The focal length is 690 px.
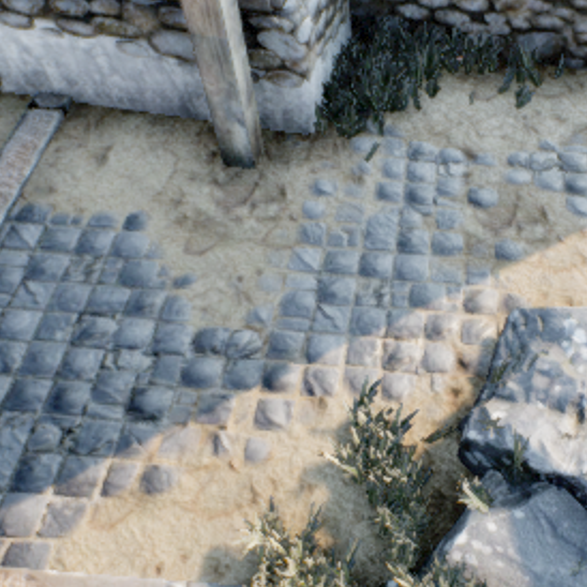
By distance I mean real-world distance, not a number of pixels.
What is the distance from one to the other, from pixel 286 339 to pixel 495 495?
1.79m

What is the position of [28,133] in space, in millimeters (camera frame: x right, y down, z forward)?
(-1972, -1209, 6030)

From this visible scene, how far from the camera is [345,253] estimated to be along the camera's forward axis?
16.4 ft

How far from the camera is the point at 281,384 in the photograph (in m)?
4.38

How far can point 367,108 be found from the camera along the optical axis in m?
5.99

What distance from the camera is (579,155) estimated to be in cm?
540

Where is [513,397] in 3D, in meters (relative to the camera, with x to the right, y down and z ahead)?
(1.30, 0.61, 3.82)

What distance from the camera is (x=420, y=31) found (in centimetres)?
630

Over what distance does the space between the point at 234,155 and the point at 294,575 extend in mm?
3248

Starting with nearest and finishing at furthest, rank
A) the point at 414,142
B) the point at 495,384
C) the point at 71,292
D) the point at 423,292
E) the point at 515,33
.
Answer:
the point at 495,384 < the point at 423,292 < the point at 71,292 < the point at 414,142 < the point at 515,33

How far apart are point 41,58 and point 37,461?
337cm

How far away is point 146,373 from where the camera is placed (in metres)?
4.55

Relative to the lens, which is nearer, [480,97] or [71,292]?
[71,292]

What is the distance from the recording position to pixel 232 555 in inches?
147

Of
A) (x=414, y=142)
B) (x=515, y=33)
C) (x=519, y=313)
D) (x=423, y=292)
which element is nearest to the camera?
(x=519, y=313)

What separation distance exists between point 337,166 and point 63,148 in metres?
2.15

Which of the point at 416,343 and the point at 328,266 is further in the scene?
the point at 328,266

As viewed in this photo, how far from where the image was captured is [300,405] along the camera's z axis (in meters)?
4.26

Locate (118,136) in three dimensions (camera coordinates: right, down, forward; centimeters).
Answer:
(-131, -123, 602)

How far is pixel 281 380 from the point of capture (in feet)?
14.4

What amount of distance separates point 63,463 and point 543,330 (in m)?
2.96

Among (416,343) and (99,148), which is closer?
(416,343)

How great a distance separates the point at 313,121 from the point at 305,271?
1501mm
